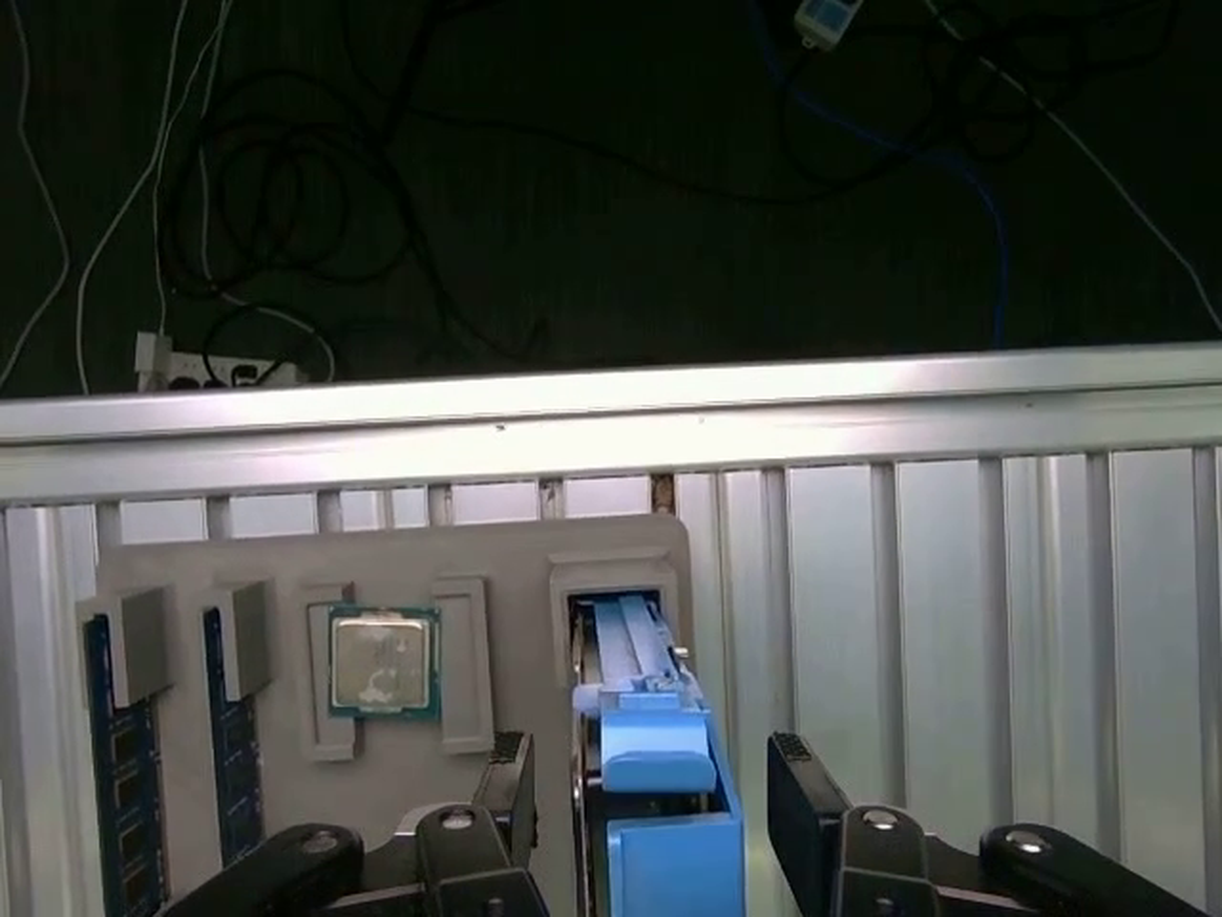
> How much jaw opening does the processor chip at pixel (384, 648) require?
About 3.4 cm
